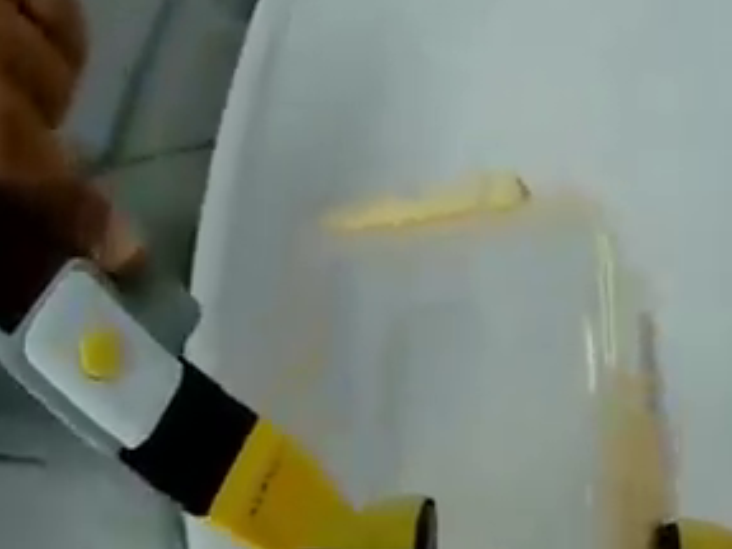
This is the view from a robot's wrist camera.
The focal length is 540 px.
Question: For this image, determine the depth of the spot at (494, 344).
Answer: 20.1 cm

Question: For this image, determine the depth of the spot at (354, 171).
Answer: 26.0 cm

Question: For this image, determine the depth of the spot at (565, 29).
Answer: 21.3 cm

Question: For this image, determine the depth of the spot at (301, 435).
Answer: 24.6 cm

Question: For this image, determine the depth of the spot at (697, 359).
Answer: 15.7 cm

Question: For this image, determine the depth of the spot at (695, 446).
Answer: 15.1 cm

